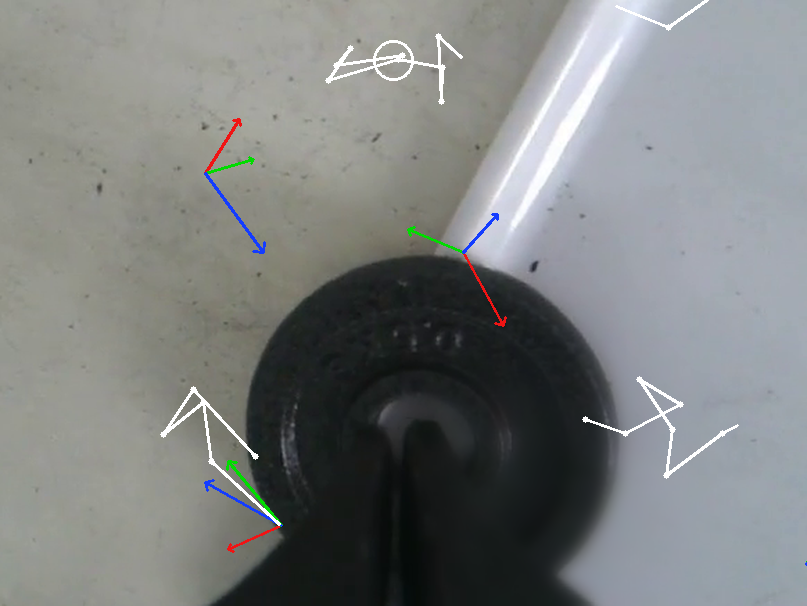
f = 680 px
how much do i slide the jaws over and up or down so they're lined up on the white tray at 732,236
Right: 81 mm, up: 27 mm.
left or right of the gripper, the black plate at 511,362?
Right.
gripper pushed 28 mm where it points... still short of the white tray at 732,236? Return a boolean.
True
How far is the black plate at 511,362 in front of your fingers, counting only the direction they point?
44 mm.
